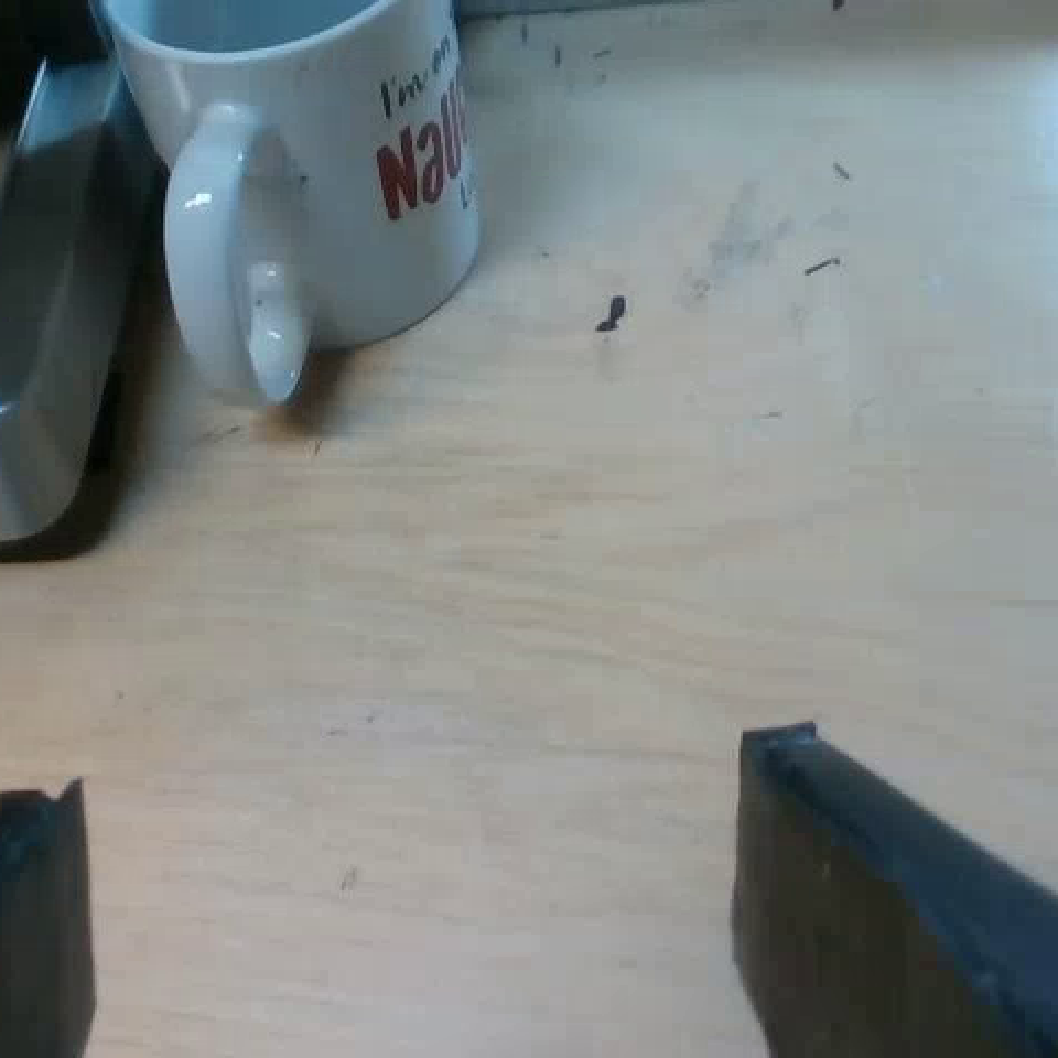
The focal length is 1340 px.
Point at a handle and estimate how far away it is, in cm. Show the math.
Location: (230, 210)
Endpoints: (221, 104), (249, 402)
Size in pixels = √((249 - 221)² + (402 - 104)²) = 299 px
Actual size ≈ 6.7 cm
Distance = focal length · actual size / size in pixels = 1340 · 6.7 / 299 = 30.0 cm
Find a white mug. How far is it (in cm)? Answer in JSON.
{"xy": [307, 120], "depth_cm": 30.3}
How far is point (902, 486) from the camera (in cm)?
31.4
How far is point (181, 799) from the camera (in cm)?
30.1
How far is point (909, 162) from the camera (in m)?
0.37
